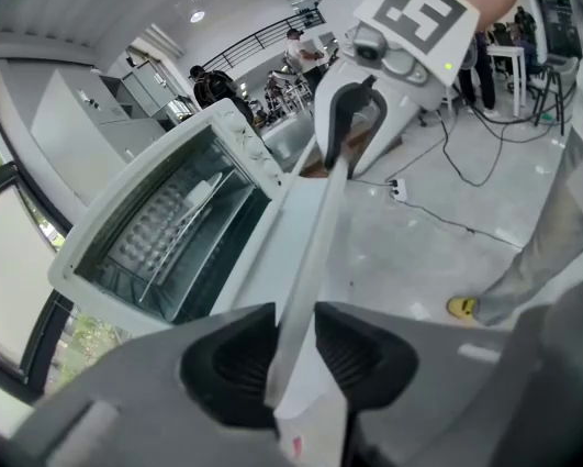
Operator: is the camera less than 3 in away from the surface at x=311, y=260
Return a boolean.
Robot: False
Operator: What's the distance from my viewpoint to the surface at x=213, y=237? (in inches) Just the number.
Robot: 12.6
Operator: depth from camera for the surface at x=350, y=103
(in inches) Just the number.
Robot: 5.6
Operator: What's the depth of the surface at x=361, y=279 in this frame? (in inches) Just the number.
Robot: 35.3
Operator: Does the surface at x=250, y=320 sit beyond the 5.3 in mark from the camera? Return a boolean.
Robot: False
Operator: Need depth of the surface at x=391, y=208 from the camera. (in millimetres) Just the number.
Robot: 1056
